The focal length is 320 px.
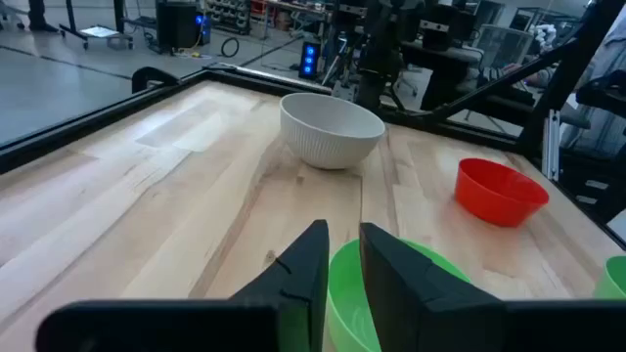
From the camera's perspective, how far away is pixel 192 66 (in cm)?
348.7

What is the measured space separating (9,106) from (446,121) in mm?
2754

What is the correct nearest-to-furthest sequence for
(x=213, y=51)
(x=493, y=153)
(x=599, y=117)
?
1. (x=493, y=153)
2. (x=599, y=117)
3. (x=213, y=51)

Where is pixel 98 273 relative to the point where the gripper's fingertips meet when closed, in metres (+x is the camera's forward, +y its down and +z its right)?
(0.127, 0.052, -0.174)

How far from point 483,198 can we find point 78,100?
2.891 metres

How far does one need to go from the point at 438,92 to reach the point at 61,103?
2.593m

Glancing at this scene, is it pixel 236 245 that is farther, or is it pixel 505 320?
pixel 236 245

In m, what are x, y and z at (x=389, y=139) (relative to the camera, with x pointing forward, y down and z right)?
(0.614, -0.078, 0.143)

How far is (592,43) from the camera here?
575 mm

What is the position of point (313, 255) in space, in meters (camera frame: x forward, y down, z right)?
(0.078, 0.019, -0.001)

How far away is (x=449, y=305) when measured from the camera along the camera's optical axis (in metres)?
0.055

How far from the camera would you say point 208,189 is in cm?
35.7

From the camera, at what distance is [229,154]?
1.423 feet

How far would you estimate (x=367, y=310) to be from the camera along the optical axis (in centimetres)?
25.5

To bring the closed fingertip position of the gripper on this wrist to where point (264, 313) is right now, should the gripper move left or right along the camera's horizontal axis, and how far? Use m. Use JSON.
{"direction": "left", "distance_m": 0.016}

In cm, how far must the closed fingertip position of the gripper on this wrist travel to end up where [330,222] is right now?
24.2

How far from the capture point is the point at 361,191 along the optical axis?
421 millimetres

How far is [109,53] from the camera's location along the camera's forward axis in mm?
3521

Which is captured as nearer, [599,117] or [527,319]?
[527,319]

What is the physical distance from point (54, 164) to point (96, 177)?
51mm

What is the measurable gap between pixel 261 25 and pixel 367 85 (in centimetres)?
397.8

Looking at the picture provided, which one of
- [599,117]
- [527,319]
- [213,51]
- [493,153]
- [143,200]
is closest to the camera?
[527,319]

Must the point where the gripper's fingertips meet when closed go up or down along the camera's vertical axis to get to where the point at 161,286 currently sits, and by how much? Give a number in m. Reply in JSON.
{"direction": "down", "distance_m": 0.062}

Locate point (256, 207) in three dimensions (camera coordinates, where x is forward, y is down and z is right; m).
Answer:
(0.346, 0.031, -0.064)

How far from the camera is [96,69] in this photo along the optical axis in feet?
9.836

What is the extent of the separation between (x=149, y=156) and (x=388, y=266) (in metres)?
0.387

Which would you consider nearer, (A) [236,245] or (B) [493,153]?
(A) [236,245]
